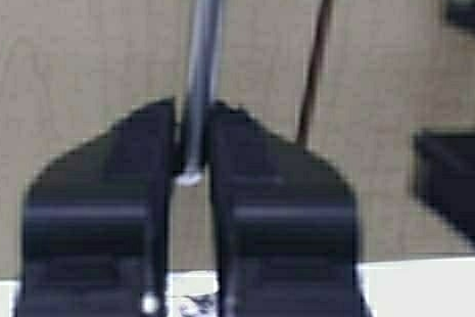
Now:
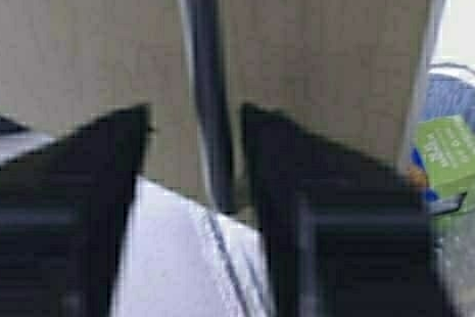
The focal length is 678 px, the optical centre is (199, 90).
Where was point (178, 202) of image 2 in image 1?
out of view
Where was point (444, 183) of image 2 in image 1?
out of view
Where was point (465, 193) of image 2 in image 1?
out of view
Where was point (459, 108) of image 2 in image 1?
out of view
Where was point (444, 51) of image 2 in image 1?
out of view
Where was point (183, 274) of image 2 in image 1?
out of view
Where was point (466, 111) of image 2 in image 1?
out of view
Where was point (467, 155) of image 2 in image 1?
out of view
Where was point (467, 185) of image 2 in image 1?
out of view
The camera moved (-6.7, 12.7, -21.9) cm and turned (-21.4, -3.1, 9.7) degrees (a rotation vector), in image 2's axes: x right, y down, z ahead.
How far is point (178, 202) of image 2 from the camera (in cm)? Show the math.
Match in image 1: out of view, so can't triangulate
Depth by eye ≈ 61.1 cm
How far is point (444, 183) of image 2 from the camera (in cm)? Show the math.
Match in image 1: out of view, so can't triangulate
Depth by eye ≈ 53.7 cm
